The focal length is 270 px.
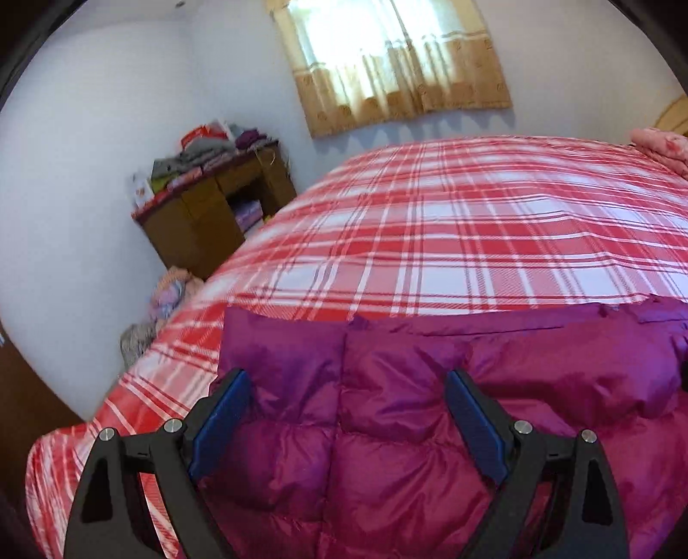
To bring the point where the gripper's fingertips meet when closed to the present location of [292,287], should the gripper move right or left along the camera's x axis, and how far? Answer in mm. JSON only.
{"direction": "left", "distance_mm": 64}

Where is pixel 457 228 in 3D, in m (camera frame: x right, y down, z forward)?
(0.128, -0.078, 0.293)

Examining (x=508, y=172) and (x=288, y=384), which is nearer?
(x=288, y=384)

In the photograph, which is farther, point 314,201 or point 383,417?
point 314,201

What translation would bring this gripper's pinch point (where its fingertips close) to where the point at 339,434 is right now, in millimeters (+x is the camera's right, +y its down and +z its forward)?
(-5, 33, -14)

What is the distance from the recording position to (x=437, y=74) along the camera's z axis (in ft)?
4.284

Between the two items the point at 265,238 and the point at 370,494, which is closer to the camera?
the point at 370,494

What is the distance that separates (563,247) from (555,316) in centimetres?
14.1

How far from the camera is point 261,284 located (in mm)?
317

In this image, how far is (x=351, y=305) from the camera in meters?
0.239

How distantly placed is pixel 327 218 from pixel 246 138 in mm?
1925

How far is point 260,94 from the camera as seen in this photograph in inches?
68.09

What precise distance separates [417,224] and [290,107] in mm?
2137

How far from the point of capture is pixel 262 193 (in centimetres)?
196.7

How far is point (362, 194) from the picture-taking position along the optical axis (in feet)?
1.621

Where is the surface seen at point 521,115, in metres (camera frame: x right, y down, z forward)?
(1.207, -1.257, 1.272)

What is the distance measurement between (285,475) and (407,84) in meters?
2.089

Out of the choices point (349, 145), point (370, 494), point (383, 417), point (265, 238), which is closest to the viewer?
point (370, 494)

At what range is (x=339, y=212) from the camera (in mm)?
443

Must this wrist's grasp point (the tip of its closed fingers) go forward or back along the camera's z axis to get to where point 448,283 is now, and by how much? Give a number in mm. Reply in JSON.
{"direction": "forward", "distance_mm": 94}

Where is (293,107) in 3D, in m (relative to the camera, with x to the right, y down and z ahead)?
(-0.467, -1.543, 1.778)

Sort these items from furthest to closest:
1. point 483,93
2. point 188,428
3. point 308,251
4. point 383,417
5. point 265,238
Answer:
point 483,93 > point 265,238 > point 308,251 > point 383,417 > point 188,428

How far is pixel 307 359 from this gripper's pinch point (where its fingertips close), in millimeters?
21

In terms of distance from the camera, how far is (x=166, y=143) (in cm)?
148.2

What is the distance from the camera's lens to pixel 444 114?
1506 millimetres

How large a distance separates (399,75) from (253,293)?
1.931 metres

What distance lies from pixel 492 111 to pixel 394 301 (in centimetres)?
196.6
